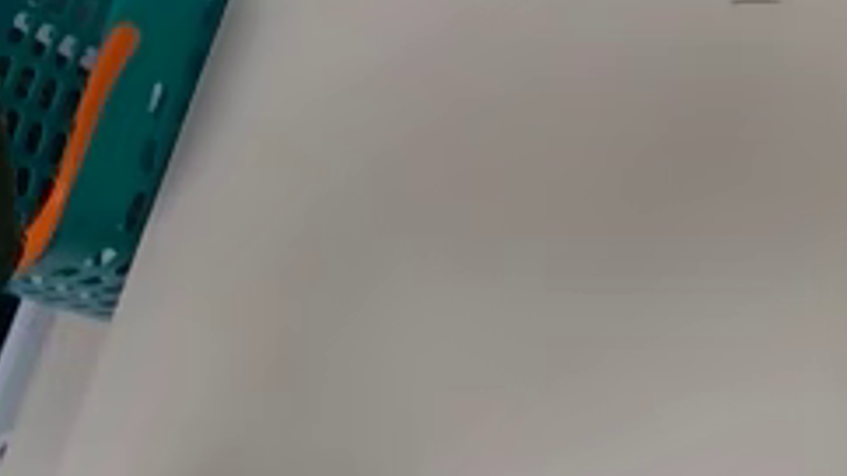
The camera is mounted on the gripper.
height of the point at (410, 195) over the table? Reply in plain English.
Its height is 0.000 m.
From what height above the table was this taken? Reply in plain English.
It's 0.404 m up.
